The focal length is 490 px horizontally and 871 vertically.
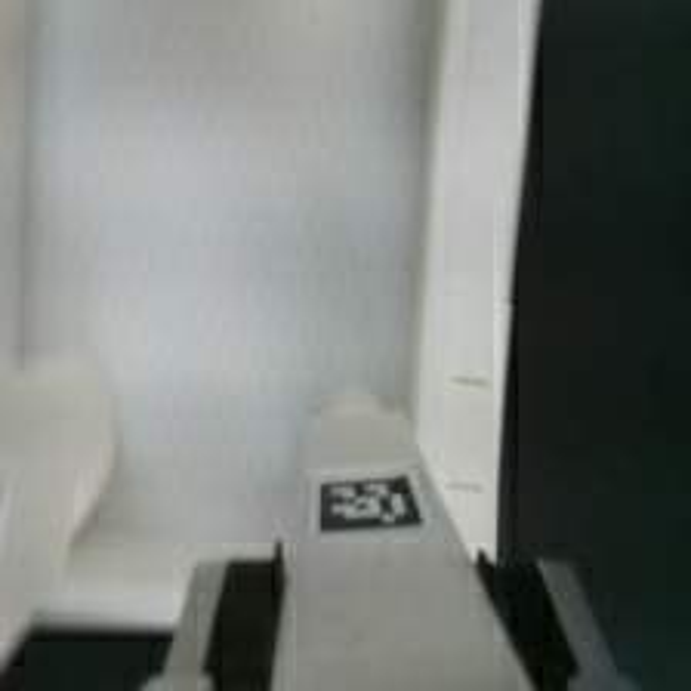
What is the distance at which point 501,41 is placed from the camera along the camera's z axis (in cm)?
14.6

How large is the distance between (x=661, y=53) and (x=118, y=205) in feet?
0.641

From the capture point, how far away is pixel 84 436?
15.6 centimetres

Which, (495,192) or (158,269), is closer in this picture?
(495,192)

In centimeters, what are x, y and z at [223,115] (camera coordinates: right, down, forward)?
(-4.5, -4.4, 17.1)

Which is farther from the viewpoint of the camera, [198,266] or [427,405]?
[198,266]

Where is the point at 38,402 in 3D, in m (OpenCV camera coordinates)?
(-0.091, 0.010, 0.142)

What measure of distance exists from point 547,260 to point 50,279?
0.179 meters

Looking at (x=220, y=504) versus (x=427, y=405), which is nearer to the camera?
(x=427, y=405)

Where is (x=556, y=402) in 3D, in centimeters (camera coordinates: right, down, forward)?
(7.6, 1.3, 18.1)

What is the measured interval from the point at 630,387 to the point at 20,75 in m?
0.228

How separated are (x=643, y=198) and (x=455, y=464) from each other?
9.2cm

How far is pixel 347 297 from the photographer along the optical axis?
176 mm

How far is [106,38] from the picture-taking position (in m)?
0.169

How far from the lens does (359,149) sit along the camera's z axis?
17.3 cm

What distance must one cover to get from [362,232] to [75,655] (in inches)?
5.56

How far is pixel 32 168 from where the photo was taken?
172 millimetres

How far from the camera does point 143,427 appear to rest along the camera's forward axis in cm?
17.8

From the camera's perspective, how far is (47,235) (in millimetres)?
174

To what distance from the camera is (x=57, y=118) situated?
6.73 inches

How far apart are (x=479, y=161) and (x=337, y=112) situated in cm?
5.2
